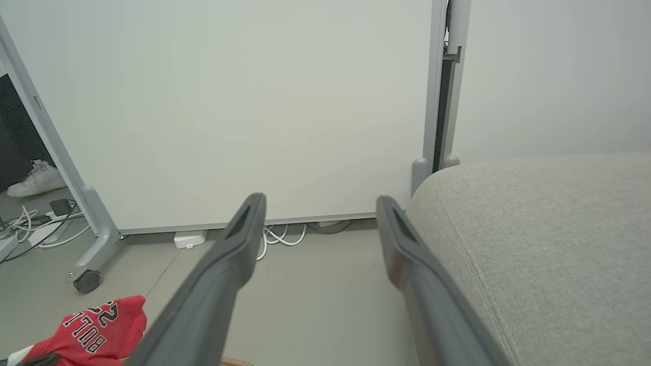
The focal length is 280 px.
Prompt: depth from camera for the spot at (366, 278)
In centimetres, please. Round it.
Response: Its depth is about 70 centimetres.

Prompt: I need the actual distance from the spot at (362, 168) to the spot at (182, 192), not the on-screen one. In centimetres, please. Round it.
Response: Approximately 51 centimetres.

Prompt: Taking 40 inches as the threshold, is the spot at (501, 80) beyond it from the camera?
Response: no

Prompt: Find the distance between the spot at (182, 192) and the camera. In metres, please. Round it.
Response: Estimated at 0.79 metres.

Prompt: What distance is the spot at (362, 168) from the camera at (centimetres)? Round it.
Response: It's about 74 centimetres away.

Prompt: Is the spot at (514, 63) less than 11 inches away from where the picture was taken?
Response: no

